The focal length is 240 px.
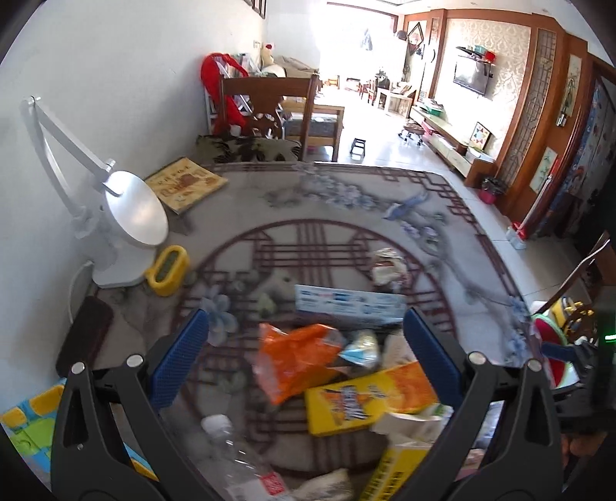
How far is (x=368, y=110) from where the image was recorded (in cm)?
382.9

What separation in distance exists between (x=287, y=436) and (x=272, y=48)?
341.8 cm

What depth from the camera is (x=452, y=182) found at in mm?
2242

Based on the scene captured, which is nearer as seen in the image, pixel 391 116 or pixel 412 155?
pixel 412 155

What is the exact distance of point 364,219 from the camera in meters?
0.48

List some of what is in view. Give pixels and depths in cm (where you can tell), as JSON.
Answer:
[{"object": "yellow clock", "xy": [167, 270], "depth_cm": 32.4}, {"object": "yellow box", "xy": [366, 396], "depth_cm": 19.9}, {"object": "book", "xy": [185, 185], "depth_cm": 51.9}, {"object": "orange wrapper", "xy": [297, 361], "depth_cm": 23.2}, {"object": "clear plastic bottle", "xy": [238, 455]}, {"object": "white desk lamp", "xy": [126, 215], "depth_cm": 30.2}]

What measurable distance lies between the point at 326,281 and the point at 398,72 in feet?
17.41

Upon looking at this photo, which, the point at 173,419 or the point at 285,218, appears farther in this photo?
the point at 285,218

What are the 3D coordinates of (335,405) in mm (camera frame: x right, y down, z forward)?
(30, 166, 199)

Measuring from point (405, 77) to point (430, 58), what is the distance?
1.04 meters

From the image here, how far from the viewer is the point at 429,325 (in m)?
0.09

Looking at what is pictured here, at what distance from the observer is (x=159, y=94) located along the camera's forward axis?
530 millimetres

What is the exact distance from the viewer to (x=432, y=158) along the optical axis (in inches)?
104.66

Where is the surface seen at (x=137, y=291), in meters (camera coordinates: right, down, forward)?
(-0.285, 0.083, 0.320)

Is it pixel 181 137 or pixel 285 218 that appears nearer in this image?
pixel 285 218

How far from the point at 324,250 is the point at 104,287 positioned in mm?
416

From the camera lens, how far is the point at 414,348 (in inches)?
3.73

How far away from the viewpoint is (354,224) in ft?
1.52
